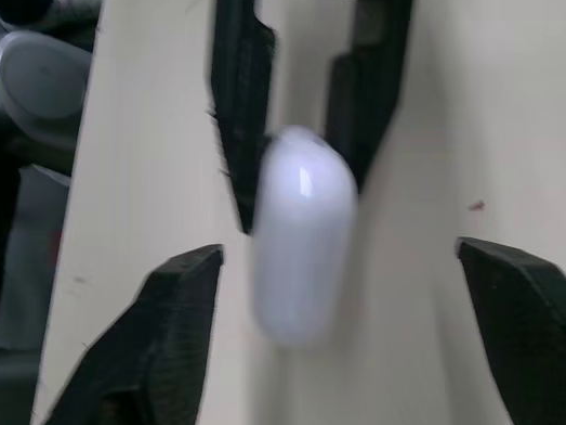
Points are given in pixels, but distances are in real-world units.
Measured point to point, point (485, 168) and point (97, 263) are 0.159 metres apart.
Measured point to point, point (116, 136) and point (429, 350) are 0.149 metres apart.
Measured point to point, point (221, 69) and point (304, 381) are 0.110 metres apart.
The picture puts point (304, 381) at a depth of 0.152 metres.
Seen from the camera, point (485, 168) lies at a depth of 0.168 metres.
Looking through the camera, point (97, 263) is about 0.166 metres away.
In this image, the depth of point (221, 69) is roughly 0.101 metres.
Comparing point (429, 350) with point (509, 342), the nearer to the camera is point (509, 342).
